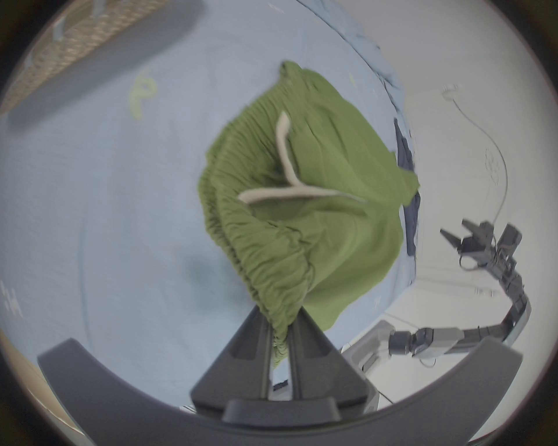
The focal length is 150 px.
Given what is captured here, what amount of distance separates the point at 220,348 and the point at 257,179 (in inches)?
5.94

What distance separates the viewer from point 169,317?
83 mm

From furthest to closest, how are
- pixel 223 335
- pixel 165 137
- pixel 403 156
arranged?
pixel 403 156, pixel 223 335, pixel 165 137

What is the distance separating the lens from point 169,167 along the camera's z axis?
0.278 ft

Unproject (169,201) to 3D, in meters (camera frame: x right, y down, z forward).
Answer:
(-0.074, -0.014, 0.086)

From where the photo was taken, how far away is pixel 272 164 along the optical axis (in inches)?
4.74

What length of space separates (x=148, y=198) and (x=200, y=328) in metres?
0.103

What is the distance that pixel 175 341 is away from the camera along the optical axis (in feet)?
0.269

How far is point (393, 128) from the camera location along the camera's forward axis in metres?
0.448

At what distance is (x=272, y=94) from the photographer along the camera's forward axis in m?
0.117

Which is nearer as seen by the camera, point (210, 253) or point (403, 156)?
point (210, 253)

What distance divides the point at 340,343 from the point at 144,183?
0.351 m

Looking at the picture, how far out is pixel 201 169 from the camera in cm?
9.8

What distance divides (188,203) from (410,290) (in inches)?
41.20

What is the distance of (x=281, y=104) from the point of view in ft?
0.393

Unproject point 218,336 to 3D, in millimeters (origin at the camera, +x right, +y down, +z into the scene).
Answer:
(-52, 96, 103)

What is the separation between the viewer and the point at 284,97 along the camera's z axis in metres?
0.122

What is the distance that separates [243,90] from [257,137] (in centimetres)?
5.7

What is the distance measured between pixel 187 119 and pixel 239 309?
0.517ft

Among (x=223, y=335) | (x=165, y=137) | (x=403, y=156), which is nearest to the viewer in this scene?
(x=165, y=137)

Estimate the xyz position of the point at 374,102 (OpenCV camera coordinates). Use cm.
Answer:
(28.9, -37.0, 33.6)

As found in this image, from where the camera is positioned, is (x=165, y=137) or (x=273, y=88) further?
(x=273, y=88)

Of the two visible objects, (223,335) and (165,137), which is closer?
(165,137)
